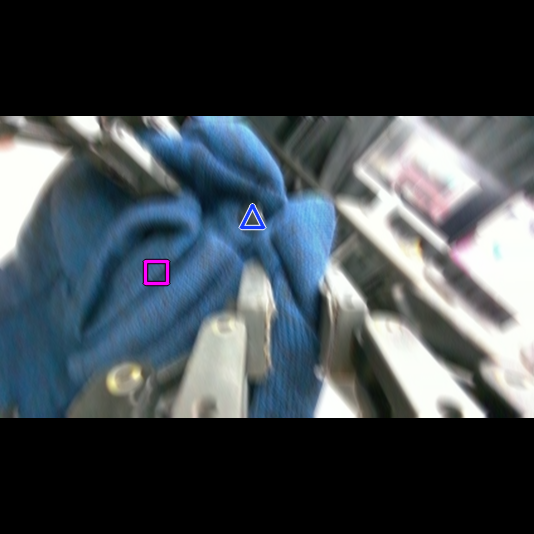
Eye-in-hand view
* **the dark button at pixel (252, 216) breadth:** 0.4 inches.
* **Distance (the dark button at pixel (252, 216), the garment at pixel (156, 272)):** 1.9 inches.
